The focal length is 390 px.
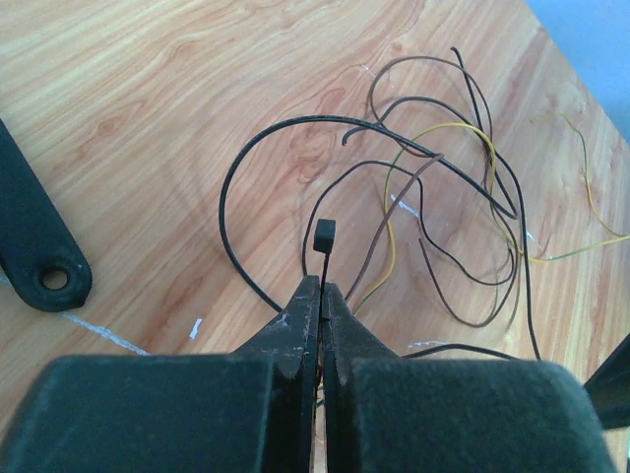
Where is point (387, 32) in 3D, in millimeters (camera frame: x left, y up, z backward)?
(-52, 164, -301)

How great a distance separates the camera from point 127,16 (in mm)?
193

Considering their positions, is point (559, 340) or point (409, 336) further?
point (559, 340)

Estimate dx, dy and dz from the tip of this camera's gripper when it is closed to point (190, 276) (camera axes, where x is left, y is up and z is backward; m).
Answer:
(0.059, 0.002, -0.028)

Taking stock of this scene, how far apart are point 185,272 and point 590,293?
366 millimetres

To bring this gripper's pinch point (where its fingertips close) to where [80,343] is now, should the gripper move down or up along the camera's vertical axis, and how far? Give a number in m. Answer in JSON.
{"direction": "down", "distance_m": 0.022}

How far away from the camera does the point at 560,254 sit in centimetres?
34.9

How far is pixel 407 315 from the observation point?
0.237 meters

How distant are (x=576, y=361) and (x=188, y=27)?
37.7cm

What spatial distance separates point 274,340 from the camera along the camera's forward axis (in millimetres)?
87

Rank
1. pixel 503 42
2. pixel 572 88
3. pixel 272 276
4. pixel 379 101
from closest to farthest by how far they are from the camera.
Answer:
pixel 272 276 → pixel 379 101 → pixel 503 42 → pixel 572 88

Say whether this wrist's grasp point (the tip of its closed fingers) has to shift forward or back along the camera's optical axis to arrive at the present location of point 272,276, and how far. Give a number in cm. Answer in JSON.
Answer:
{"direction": "forward", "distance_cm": 4.9}

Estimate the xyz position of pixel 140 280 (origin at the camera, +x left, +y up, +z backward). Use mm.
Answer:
(78, -17, -166)

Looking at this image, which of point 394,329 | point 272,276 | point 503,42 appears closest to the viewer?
point 272,276

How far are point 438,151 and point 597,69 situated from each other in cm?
39.8

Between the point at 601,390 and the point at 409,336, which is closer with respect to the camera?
the point at 601,390

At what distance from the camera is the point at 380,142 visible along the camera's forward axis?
0.869 feet

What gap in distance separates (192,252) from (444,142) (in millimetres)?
216

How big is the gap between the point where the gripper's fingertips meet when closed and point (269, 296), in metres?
0.052

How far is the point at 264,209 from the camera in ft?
0.674

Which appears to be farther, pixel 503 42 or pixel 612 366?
pixel 503 42

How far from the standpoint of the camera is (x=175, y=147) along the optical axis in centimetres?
18.9

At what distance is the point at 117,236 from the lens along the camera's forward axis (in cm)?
16.5

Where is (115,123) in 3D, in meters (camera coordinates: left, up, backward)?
(0.095, 0.054, -0.177)

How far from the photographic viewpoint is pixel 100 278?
0.518 ft

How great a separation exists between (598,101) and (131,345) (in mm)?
606

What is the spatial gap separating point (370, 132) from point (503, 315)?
167mm
